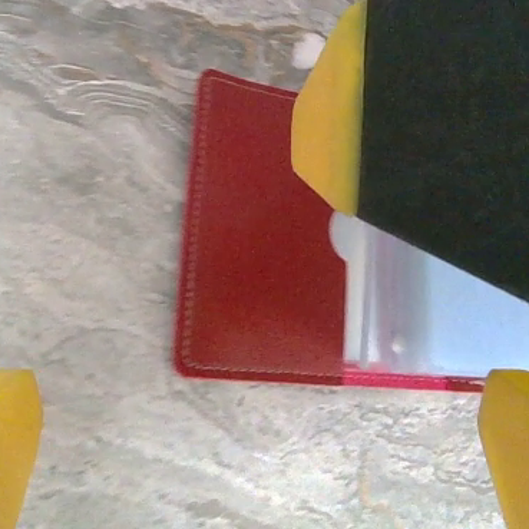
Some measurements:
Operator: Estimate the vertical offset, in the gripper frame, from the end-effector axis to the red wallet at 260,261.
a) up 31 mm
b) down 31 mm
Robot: b
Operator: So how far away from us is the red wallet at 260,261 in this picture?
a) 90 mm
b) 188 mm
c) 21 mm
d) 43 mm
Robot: b
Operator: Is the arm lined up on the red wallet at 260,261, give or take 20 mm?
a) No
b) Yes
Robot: a
